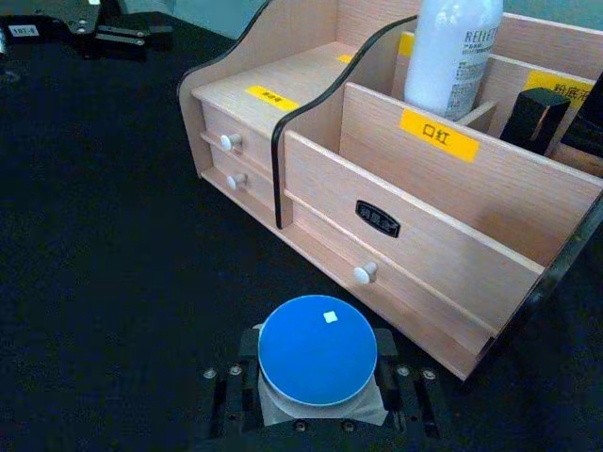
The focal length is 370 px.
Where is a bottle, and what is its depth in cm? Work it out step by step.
Position in the image: (455, 37)
Opposite edges: (416, 41), (486, 63)
Apparent span = sqrt((486 - 416)^2 + (63 - 41)^2) = 73 px
Actual span ≈ 4.1 cm
Distance = focal length * actual span / apparent span = 370 * 4.1 / 73 = 20.8 cm
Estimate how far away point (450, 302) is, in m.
0.20
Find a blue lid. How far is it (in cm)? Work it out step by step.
Position in the image: (317, 341)
Opposite edges: (259, 350), (376, 350)
Apparent span = 376 - 259 = 117 px
Actual span ≈ 4.5 cm
Distance = focal length * actual span / apparent span = 370 * 4.5 / 117 = 14.2 cm
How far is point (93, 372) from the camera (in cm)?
21.5
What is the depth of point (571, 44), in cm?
24.0
